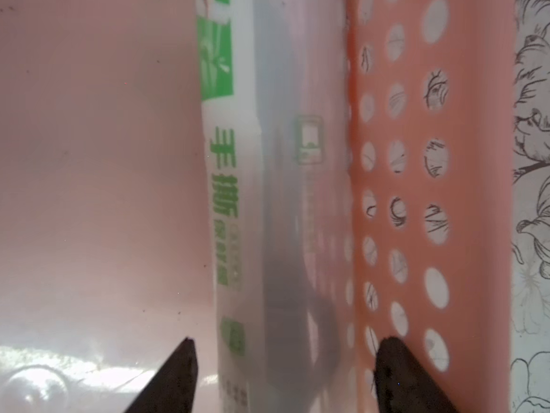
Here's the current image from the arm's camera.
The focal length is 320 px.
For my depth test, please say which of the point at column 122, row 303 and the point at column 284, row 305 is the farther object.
The point at column 122, row 303.
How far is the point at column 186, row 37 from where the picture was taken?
120 millimetres.
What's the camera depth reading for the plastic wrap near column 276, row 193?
87 millimetres.
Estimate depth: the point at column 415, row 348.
83 millimetres.
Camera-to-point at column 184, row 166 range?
127 millimetres.
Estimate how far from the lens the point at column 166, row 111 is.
123 millimetres.
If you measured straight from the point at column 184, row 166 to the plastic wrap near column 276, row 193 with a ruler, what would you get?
55 millimetres.
